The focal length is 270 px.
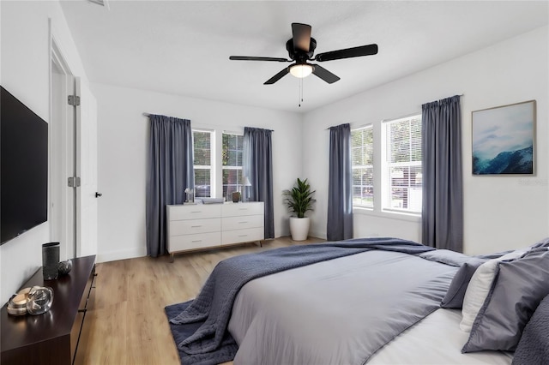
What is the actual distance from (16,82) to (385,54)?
3.21 meters

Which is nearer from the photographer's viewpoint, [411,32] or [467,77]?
[411,32]

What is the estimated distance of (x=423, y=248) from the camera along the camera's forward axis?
2.28 meters

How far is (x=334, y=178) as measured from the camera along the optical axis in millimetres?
4770

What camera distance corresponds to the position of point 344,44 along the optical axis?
279 centimetres

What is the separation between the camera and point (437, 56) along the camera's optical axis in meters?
3.09

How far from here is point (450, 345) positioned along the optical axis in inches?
39.6

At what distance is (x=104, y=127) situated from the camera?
12.5 ft

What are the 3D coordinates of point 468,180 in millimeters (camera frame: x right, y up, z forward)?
(2265, 25, 3096)

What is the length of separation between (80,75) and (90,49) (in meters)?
0.39

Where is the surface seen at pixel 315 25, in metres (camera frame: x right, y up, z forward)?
(0.38, 1.45, 2.45)

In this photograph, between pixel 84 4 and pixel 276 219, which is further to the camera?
pixel 276 219

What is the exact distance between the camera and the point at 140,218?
161 inches

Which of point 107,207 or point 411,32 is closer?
point 411,32

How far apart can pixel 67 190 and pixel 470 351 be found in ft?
9.76

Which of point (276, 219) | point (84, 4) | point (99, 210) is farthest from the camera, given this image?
point (276, 219)

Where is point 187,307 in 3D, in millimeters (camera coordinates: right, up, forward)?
(-775, -1112, 2365)

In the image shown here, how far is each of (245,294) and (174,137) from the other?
10.8ft

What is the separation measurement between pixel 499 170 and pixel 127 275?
438 centimetres

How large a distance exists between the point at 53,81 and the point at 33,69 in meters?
1.09

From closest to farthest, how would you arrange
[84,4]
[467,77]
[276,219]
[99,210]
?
[84,4] < [467,77] < [99,210] < [276,219]

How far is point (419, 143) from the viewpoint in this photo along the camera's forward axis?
370cm

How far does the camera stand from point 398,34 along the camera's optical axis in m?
2.61
